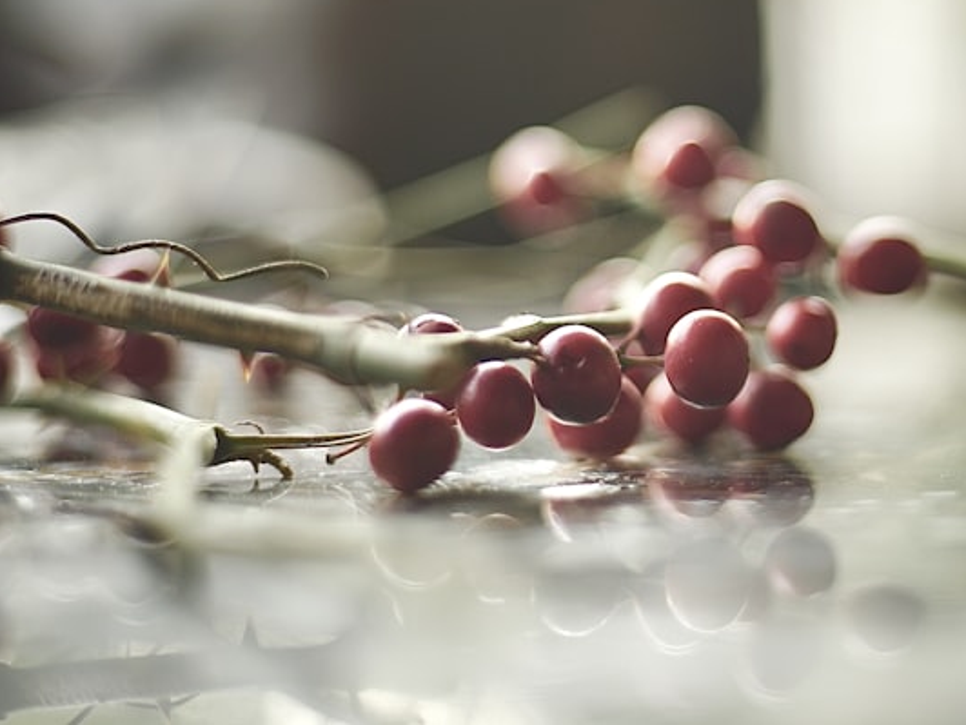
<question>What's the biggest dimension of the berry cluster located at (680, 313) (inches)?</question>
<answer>1.8</answer>
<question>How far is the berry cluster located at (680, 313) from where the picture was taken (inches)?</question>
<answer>8.2</answer>
